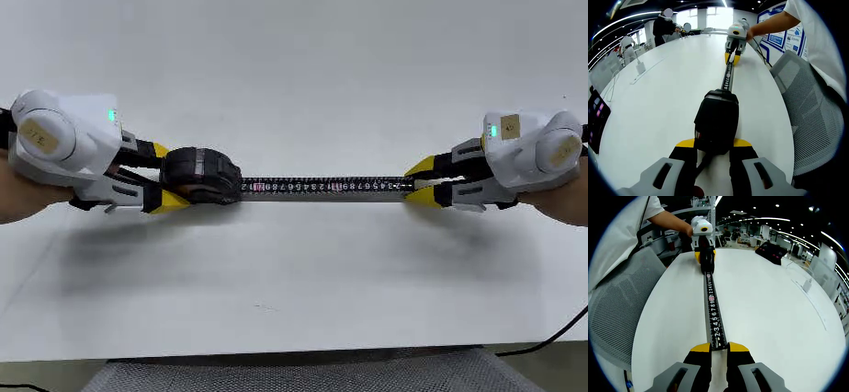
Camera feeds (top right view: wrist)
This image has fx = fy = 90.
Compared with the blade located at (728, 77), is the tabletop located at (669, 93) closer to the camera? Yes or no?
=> Yes.
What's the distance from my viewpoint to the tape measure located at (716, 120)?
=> 7.9 cm.
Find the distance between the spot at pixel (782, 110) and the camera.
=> 19.5 cm.
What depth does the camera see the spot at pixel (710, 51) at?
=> 48.9 cm.
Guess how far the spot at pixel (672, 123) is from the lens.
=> 16.0 cm.
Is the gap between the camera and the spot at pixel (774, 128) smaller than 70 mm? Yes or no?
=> No.
